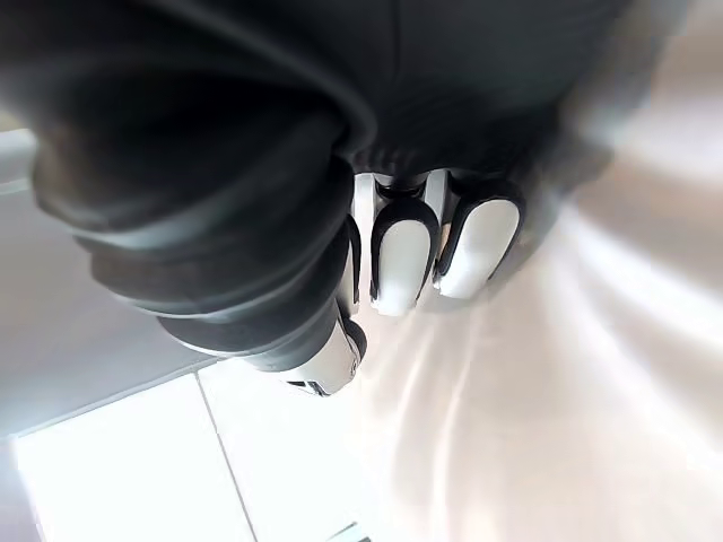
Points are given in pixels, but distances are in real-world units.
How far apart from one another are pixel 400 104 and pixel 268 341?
5.8cm

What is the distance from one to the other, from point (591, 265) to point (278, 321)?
0.10 m

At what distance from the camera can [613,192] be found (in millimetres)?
98

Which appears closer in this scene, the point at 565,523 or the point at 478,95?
the point at 478,95

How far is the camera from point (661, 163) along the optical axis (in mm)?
89

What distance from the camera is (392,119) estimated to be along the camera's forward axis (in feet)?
0.23

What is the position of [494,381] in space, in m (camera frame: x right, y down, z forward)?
(0.057, 0.039, 0.138)

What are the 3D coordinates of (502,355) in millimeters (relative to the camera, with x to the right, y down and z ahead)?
(59, 27, 135)

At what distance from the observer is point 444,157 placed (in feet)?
0.29

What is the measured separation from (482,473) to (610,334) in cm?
8.1

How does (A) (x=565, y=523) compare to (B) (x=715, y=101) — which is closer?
(B) (x=715, y=101)

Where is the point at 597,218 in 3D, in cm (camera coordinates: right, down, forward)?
(7.4, -2.0, 10.3)

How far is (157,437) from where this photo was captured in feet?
4.20

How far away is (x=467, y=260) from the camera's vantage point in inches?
4.68

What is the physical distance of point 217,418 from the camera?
1281mm

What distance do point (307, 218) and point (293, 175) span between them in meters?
0.01

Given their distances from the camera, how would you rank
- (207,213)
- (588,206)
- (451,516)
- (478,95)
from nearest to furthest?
(207,213) < (478,95) < (588,206) < (451,516)

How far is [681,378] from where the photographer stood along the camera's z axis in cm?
8.5

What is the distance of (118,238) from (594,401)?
135mm

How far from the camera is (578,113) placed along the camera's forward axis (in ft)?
0.31

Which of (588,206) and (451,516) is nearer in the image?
(588,206)

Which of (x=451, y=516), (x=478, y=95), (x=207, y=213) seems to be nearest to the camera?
(x=207, y=213)

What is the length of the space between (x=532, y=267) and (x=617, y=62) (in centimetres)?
6.3
